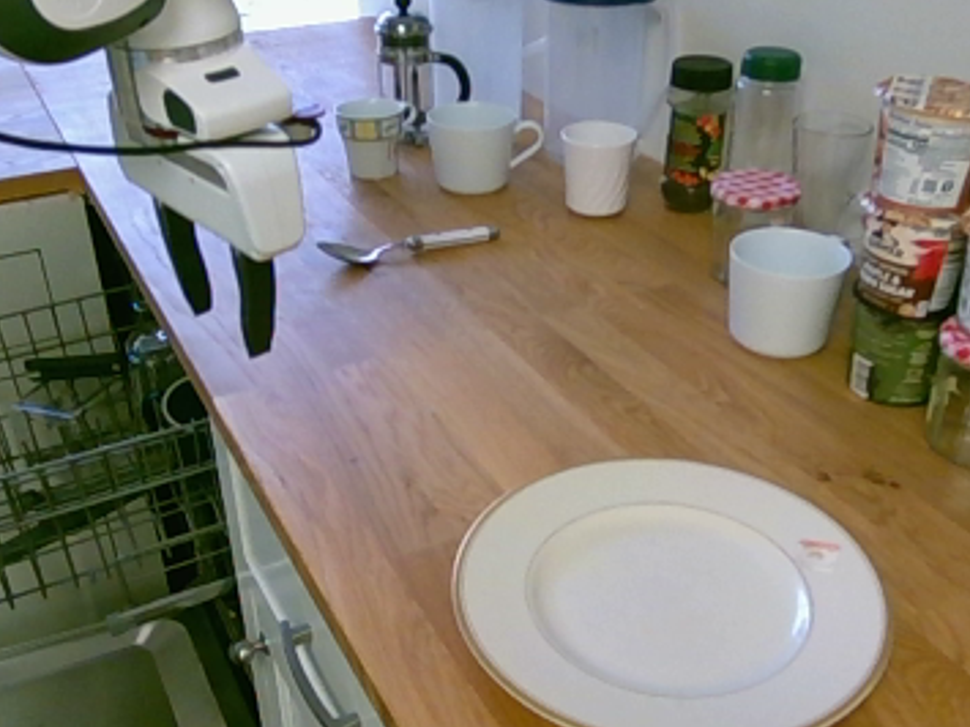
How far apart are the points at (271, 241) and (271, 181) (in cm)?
3.7
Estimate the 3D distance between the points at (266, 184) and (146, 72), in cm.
9.7
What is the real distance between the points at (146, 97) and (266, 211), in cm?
10.0
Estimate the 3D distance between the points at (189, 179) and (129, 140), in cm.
8.6
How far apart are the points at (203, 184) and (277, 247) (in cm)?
6.9
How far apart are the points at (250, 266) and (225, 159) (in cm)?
9.1
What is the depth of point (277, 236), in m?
0.660
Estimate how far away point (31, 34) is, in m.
0.551
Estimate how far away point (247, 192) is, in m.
0.637
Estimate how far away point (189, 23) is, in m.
0.628
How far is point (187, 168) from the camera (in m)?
0.694
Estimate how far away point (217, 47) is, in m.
0.643
